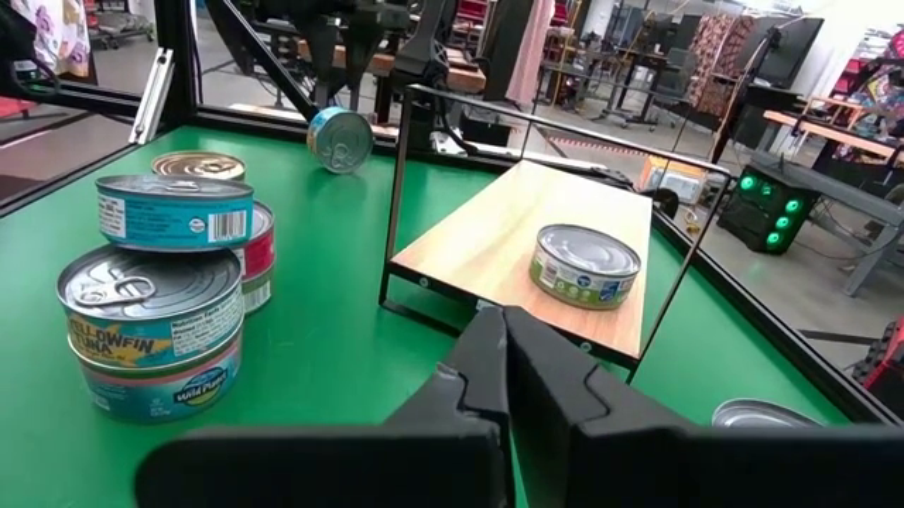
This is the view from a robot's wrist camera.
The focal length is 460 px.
To get to the blue-labelled can at (x=341, y=133) in this view, which way must the silver-topped can at (x=585, y=265) slide, left or right?
=> Left
To get the tin at (x=156, y=309) over to the silver-topped can at (x=585, y=265), would it have to go right or left in the image?
=> Right
Looking at the gripper camera image, is the blue-labelled can at (x=341, y=133) wider than 5 cm? Yes or no?
=> Yes
depth relative to the camera, the blue-labelled can at (x=341, y=133) vs the silver-topped can at (x=585, y=265): farther or closer?
=> Farther
Which is it for the tin at (x=156, y=309) to reach the silver-topped can at (x=585, y=265): farther from the camera, or closer to it?
=> Farther
Is the silver-topped can at (x=585, y=265) wider than a width of 20 cm? Yes or no?
=> No
On the screen, which way vertically is the blue-labelled can at (x=341, y=133) from the tin at (x=156, y=309)? Up or down?
=> Up
in the picture, is the blue-labelled can at (x=341, y=133) down or up relative to the silver-topped can at (x=585, y=265)?
=> Up
